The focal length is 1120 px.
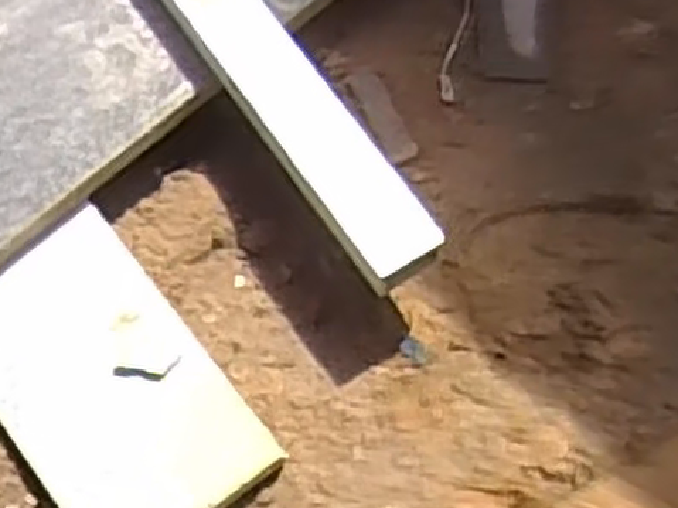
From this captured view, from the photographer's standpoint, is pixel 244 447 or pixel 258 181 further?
pixel 258 181

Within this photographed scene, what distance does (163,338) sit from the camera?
57.7 cm

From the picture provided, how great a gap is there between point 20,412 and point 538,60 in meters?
0.351

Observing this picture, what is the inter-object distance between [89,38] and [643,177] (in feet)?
1.048

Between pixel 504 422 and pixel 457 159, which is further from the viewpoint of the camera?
pixel 457 159

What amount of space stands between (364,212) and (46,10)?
8.66 inches

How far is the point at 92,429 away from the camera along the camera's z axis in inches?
22.13

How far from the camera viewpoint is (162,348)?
1.886 feet

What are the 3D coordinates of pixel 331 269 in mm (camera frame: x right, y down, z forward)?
(-4, 8, 605)

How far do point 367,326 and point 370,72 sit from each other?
15.8 centimetres

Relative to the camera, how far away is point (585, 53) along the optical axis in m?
0.664

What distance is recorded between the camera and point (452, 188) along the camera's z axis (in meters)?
0.636

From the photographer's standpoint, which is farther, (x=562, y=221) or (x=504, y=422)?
(x=562, y=221)

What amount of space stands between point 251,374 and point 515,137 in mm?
207

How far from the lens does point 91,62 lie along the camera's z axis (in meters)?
0.618

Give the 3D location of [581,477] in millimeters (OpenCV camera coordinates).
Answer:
(122, 112, 559)

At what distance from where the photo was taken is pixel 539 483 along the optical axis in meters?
0.561

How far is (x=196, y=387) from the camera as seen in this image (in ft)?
1.856

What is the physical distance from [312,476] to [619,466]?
6.14 inches

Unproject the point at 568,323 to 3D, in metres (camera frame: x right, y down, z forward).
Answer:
(0.125, 0.038, 0.607)

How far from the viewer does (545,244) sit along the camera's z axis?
24.86 inches
